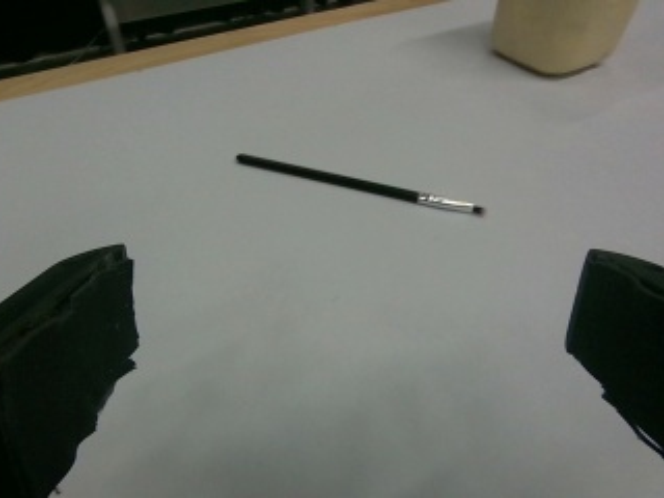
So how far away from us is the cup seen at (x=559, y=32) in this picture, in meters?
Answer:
Its depth is about 0.350 m.
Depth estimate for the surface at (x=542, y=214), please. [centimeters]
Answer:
The camera is 25.5 cm from the surface at (x=542, y=214).
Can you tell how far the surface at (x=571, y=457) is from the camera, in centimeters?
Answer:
Around 16.2 cm.
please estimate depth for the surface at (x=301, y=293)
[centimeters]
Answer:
Roughly 20.9 cm.
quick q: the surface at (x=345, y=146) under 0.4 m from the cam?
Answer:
Yes
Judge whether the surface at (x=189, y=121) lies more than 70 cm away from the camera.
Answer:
No
